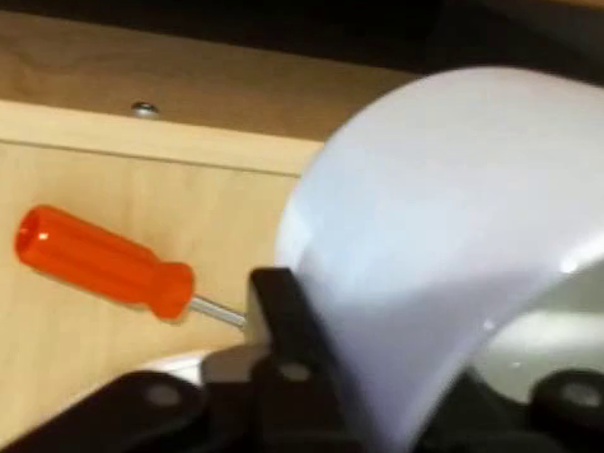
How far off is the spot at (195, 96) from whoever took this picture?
It's about 47.8 cm away.

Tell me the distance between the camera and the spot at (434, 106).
It's 16.5 cm away.

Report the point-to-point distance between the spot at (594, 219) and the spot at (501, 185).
1.7 cm or so.

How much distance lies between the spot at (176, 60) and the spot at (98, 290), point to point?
Approximately 17.0 cm.

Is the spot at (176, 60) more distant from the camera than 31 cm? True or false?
true

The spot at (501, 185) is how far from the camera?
13.5 cm, roughly.

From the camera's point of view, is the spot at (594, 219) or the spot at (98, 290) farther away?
It's the spot at (98, 290).

